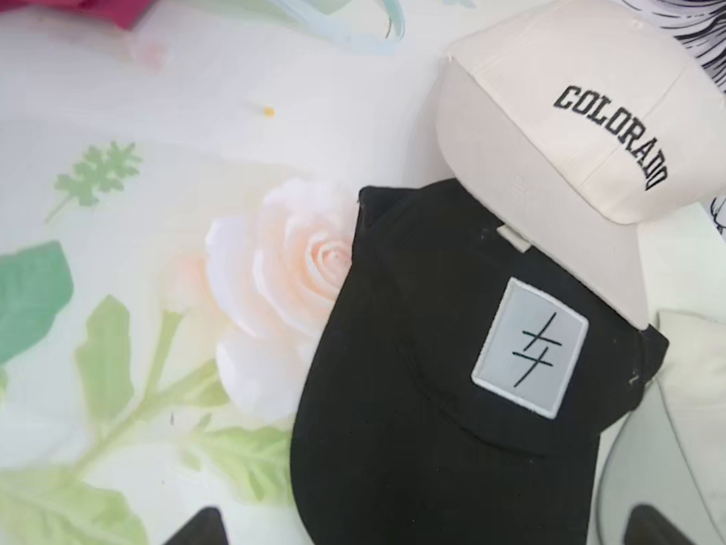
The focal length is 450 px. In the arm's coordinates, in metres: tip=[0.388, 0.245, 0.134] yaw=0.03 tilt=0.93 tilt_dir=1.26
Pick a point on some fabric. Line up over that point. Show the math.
Fabric: at (616, 133)
Where the gripper would land: (321, 493)
Gap right in the image: about 0.147 m
Gap up in the image: about 0.179 m
Image right, in the arm's axes = (cos(yaw), sin(yaw)) = (cos(0.03), sin(0.03)) = (1.000, 0.030)
Image up, in the arm's axes = (-sin(yaw), cos(yaw)) = (-0.030, 1.000)
Move = gap right * image right + gap up * image up = 0.147 * (1.000, 0.030) + 0.179 * (-0.030, 1.000) = (0.142, 0.183) m
Goal = tip + move = (0.388, 0.245) + (0.142, 0.183) = (0.530, 0.428) m
Length of the move = sqrt(0.142^2 + 0.183^2) = 0.232 m
Already lined up (within 0.02 m)? 0.232 >= 0.02, so no
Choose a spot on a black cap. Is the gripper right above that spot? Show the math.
Black cap: at (475, 372)
Where the gripper would land: (321, 493)
Gap right in the image: about 0.064 m
Gap up in the image: about 0.047 m
Image right, in the arm's axes = (cos(yaw), sin(yaw)) = (cos(0.03), sin(0.03)) = (1.000, 0.030)
Image up, in the arm's axes = (-sin(yaw), cos(yaw)) = (-0.030, 1.000)
Move = gap right * image right + gap up * image up = 0.064 * (1.000, 0.030) + 0.047 * (-0.030, 1.000) = (0.063, 0.049) m
Goal = tip + move = (0.388, 0.245) + (0.063, 0.049) = (0.451, 0.294) m
Length of the move = sqrt(0.063^2 + 0.049^2) = 0.080 m
Lined up (within 0.02 m)? 0.080 >= 0.02, so no
